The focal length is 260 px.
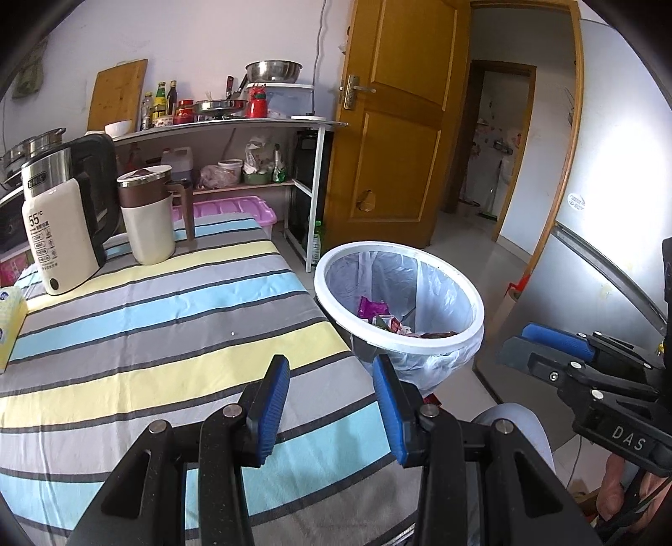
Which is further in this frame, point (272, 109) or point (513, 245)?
point (513, 245)

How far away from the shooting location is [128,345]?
20.1 cm

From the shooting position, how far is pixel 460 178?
256.2 cm

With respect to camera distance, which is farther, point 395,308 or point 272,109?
point 272,109

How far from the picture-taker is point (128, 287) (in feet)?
0.887

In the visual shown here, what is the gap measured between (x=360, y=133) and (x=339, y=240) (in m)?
0.591

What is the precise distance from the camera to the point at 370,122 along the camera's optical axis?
1.050 m

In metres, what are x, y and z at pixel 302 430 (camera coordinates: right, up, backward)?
(-0.023, -0.102, -0.173)

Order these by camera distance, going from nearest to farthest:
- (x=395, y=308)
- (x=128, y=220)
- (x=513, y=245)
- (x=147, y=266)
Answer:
(x=128, y=220), (x=147, y=266), (x=395, y=308), (x=513, y=245)

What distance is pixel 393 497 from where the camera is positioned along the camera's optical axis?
0.438 feet

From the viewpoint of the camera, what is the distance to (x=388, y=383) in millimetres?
95

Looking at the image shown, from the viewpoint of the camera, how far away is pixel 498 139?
2.509 m

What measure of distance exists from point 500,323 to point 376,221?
86.6cm

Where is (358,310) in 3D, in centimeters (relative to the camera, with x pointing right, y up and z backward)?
(4.6, -3.0, -45.3)

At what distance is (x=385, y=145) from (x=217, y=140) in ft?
2.867

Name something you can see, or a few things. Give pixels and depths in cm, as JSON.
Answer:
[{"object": "striped tablecloth", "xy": [147, 331], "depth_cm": 22.1}]

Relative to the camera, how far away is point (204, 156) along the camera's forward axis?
108.0cm

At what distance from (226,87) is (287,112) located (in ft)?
1.281
